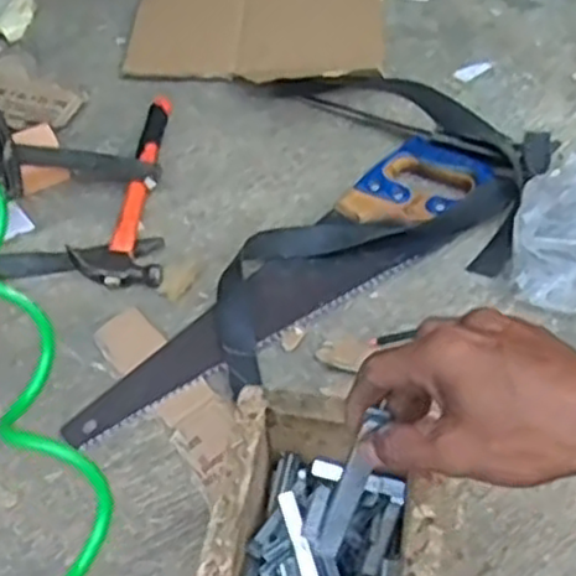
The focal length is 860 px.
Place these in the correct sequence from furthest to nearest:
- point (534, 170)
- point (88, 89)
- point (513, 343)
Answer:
point (88, 89) → point (534, 170) → point (513, 343)

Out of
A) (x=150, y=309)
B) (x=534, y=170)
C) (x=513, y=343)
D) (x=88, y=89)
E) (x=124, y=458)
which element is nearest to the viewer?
(x=513, y=343)

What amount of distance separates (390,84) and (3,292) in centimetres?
61.2

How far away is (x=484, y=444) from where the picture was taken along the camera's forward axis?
15.41 inches

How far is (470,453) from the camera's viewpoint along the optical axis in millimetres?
395

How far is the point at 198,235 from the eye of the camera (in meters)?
0.868

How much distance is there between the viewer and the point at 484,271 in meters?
0.844

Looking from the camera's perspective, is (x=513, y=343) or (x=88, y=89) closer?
(x=513, y=343)

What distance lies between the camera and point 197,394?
29.77 inches

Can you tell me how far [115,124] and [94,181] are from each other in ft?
0.299

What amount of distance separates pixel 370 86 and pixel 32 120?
381 millimetres

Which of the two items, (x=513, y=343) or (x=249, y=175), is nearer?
(x=513, y=343)

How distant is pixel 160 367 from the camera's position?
2.549 ft

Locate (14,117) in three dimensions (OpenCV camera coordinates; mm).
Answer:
(-310, -194, 961)

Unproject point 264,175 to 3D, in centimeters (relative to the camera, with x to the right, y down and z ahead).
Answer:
(-2.6, -12.1, 92.8)

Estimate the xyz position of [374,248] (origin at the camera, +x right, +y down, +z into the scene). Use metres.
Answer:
(0.083, -0.038, 0.849)

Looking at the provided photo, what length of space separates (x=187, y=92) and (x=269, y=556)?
59.4 centimetres

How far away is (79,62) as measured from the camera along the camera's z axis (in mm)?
1029

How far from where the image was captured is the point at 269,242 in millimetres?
844

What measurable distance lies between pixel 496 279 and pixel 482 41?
0.347 meters

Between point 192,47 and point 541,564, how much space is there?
70.9 centimetres

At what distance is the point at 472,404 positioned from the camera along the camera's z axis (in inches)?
15.56
